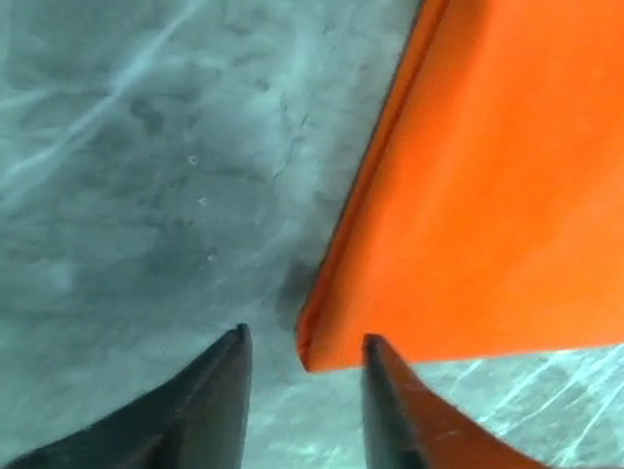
Q: How far is point (525,447) from me, looking through this camera, in cm?
A: 28.6 centimetres
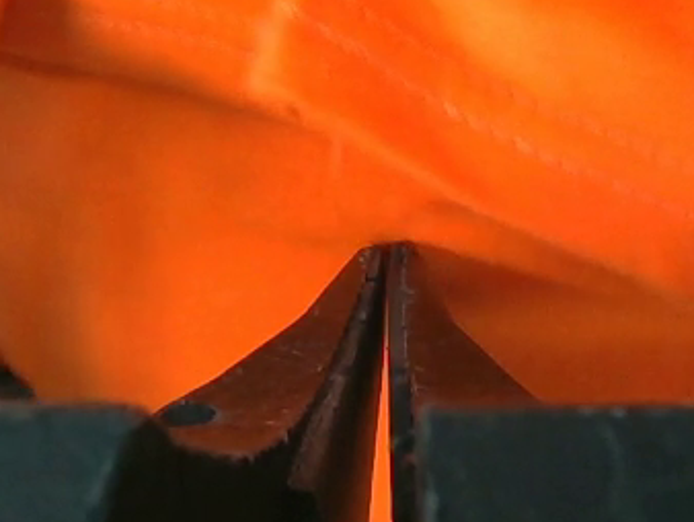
Q: How far is point (428,397) from me, looking through this camera, in cm?
A: 8.3 centimetres
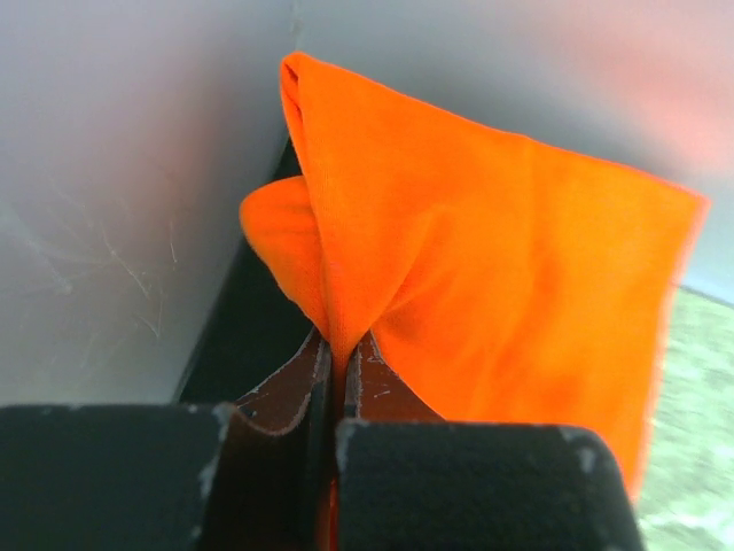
Q: How far is point (330,351) from me, looking through this camera, in cm?
A: 11.3 centimetres
